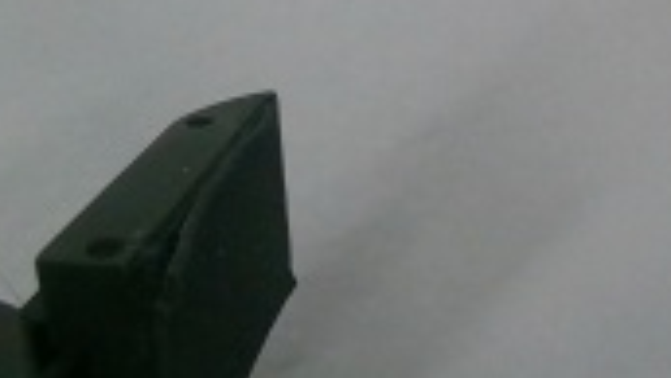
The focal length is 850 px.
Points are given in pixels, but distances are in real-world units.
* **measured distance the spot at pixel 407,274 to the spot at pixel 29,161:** 0.064 m
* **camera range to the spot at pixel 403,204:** 0.151 m
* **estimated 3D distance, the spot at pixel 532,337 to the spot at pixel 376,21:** 0.066 m
